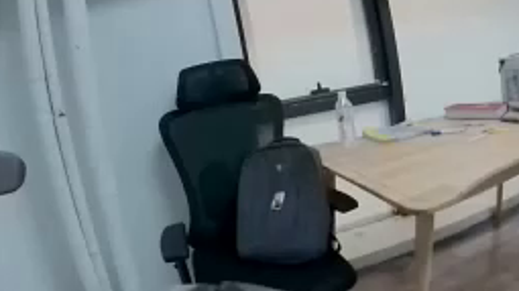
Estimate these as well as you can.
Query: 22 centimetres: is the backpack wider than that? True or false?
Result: true
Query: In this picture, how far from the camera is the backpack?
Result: 104.2 centimetres
